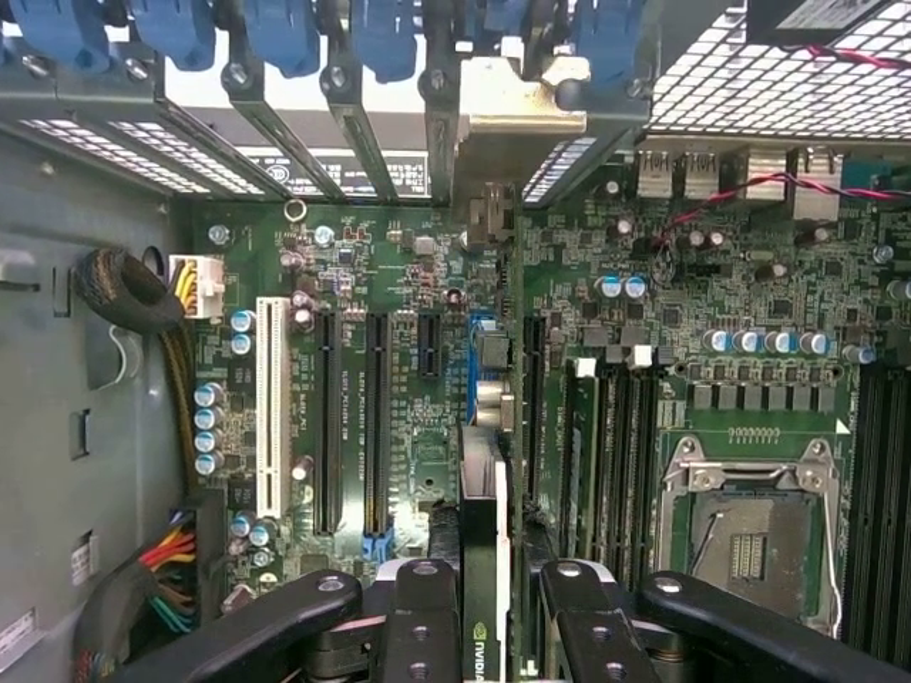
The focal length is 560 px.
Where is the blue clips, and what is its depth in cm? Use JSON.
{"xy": [385, 29], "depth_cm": 10.3}
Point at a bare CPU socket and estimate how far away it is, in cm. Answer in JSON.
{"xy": [746, 527], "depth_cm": 23.3}
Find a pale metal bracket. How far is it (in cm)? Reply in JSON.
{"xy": [506, 121], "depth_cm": 11.8}
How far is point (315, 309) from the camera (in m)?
0.223
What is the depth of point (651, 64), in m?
0.116
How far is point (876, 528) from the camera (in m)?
0.235
